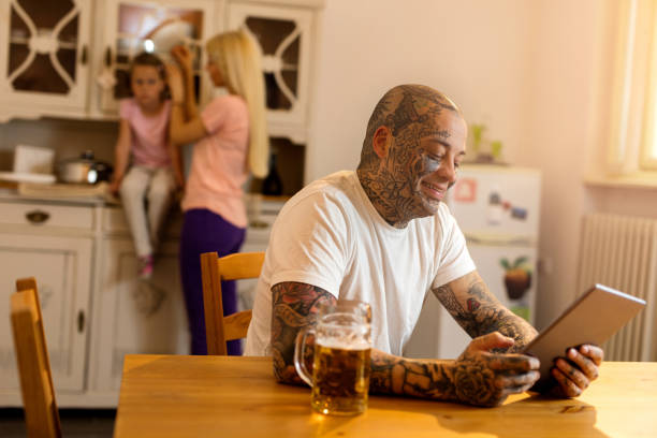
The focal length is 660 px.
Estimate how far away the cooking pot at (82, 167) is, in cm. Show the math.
Endpoints: (57, 168), (112, 168)
True size: about 23.7 cm
Size in pixels = 112 - 57 = 55 px
Distance from the camera = focal length * true size / size in pixels = 660 * 23.7 / 55 = 284.4 cm
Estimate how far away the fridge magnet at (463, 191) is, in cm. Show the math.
Endpoints: (465, 177), (465, 202)
True size: about 11.5 cm
Size in pixels = 202 - 177 = 25 px
Distance from the camera = focal length * true size / size in pixels = 660 * 11.5 / 25 = 303.6 cm
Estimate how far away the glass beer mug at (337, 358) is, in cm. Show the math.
Endpoints: (334, 300), (333, 415)
True size: about 15.3 cm
Size in pixels = sqrt((334 - 333)^2 + (415 - 300)^2) = 115 px
Distance from the camera = focal length * true size / size in pixels = 660 * 15.3 / 115 = 87.8 cm
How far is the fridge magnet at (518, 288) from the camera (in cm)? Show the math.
Endpoints: (516, 257), (527, 320)
True size: about 30.0 cm
Size in pixels = sqrt((527 - 516)^2 + (320 - 257)^2) = 64 px
Distance from the camera = focal length * true size / size in pixels = 660 * 30.0 / 64 = 309.4 cm
